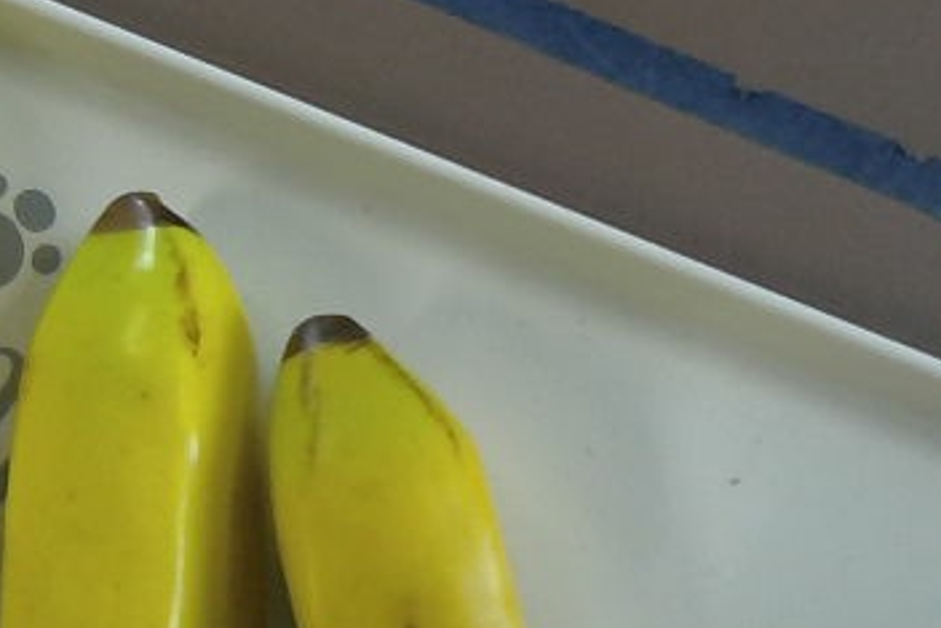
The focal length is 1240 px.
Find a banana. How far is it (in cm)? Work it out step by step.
Location: (407, 615)
Opposite edges: (293, 605), (504, 555)
Span in pixels = √((504 − 293)² + (605 − 555)²) = 217 px
Actual span ≈ 3.0 cm
Depth = focal length × actual span / span in pixels = 1240 × 3.0 / 217 = 17.1 cm
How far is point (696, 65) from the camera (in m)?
0.220
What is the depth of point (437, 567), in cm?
17.1
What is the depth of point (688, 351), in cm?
20.9
